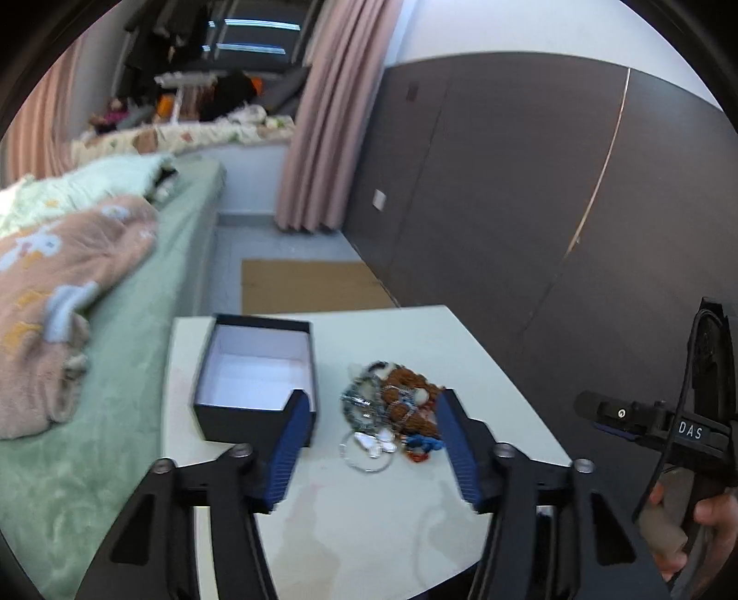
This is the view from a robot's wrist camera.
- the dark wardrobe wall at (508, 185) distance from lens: 71 cm
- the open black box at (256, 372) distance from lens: 29 cm
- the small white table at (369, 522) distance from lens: 19 cm
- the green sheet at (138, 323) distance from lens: 28 cm
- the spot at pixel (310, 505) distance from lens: 19 cm
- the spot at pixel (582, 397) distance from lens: 15 cm
